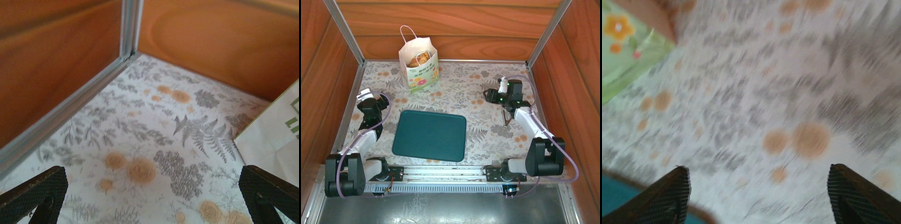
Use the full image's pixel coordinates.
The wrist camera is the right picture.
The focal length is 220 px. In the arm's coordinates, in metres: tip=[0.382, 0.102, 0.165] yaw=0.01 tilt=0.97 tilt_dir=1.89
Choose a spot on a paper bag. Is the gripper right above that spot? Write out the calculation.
Paper bag: pixel (607, 63)
Where the gripper would land: (819, 191)
Gap right in the image ≈ -0.300 m
Gap up in the image ≈ 0.201 m
Image right, in the arm's axes = (cos(yaw), sin(yaw)) = (cos(0.01), sin(0.01)) = (1.000, 0.010)
Image up, in the arm's axes = (-sin(yaw), cos(yaw)) = (-0.010, 1.000)
Move = gap right × image right + gap up × image up = -0.300 × (1.000, 0.010) + 0.201 × (-0.010, 1.000) = (-0.302, 0.198) m
New position = tip + move = (0.382, 0.102) + (-0.302, 0.198) = (0.080, 0.300) m
Length of the move = √((-0.302)² + 0.198²) = 0.361 m
Lined up (within 0.02 m)? 0.361 ≥ 0.02, so no
